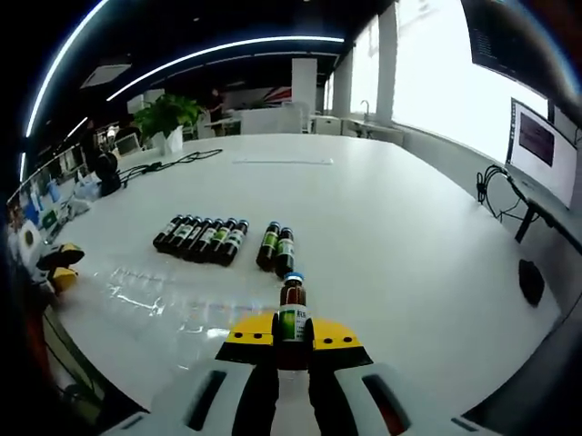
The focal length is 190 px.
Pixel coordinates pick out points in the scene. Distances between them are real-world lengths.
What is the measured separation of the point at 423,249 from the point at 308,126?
3079 millimetres

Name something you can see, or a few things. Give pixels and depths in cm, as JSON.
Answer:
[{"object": "table", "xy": [383, 236], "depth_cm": 25.1}]

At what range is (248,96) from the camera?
4.94 meters

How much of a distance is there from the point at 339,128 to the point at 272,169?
2729 mm

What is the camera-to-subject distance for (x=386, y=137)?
5.405 feet

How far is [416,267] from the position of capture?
199mm

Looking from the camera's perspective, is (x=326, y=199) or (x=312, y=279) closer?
(x=312, y=279)

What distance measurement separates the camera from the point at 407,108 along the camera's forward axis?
1556 millimetres

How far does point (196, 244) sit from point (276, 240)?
9.9 cm

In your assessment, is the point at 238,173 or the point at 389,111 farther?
the point at 389,111

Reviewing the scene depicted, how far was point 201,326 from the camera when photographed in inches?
5.32

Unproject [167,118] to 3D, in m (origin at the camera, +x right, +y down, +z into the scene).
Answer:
(-0.605, -0.475, 0.627)

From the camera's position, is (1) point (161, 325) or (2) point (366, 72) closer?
(1) point (161, 325)

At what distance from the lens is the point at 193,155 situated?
2.144ft

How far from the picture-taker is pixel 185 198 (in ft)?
1.12

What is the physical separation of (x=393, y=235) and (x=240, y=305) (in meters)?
0.22

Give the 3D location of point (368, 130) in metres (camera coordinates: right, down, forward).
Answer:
(0.644, -0.858, 1.563)

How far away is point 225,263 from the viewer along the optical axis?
0.20m
